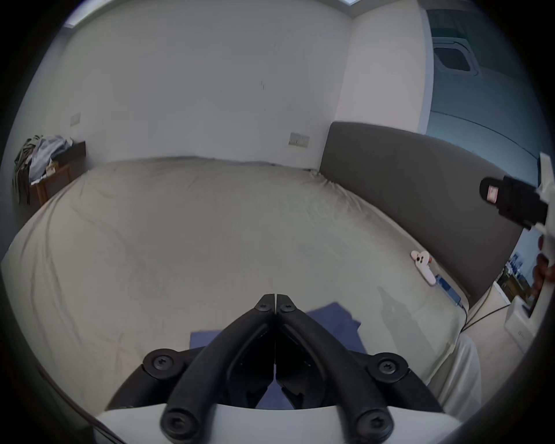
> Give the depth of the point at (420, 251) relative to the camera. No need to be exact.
22 inches
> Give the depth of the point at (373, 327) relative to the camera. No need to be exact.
10 inches
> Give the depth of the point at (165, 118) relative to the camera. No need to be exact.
35 inches
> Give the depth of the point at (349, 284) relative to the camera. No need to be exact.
14 inches
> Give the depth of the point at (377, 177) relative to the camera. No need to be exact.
32 inches
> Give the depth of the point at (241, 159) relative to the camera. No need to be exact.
50 inches
